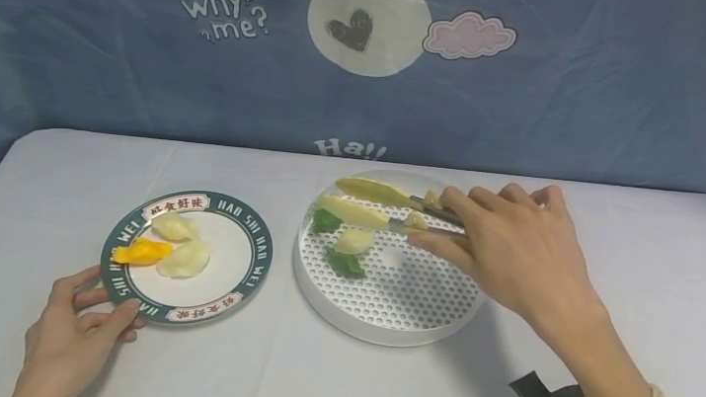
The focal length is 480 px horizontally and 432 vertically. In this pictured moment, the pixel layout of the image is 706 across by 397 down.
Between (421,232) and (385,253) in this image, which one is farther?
(385,253)

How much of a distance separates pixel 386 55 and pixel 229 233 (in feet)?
0.919

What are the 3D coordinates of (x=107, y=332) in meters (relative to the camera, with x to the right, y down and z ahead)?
(-0.218, 0.132, 0.417)

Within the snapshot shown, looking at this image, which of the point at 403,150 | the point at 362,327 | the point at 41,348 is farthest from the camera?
the point at 403,150

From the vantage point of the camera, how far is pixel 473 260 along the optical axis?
40.3 cm

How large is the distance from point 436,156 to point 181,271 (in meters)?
0.368

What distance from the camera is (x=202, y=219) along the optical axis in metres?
0.553

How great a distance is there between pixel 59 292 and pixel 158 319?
0.094 meters

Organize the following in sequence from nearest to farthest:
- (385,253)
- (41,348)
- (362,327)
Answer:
(41,348), (362,327), (385,253)

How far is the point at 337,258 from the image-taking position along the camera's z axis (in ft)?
1.741

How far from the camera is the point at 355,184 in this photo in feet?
1.700

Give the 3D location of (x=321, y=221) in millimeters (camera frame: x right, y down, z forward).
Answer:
(-37, 30, 551)

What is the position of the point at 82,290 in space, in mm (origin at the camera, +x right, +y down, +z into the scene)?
(-280, 106, 485)

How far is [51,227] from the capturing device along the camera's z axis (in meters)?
0.527

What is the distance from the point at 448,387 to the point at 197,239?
0.317 metres

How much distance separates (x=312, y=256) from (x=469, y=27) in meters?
0.316

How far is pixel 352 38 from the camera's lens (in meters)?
0.500

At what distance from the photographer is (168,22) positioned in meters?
0.507

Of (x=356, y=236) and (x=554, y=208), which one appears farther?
(x=356, y=236)

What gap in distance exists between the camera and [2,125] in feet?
1.886

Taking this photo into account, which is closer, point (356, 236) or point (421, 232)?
point (421, 232)

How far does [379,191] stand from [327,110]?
0.518 feet

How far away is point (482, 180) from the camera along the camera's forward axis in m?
0.706
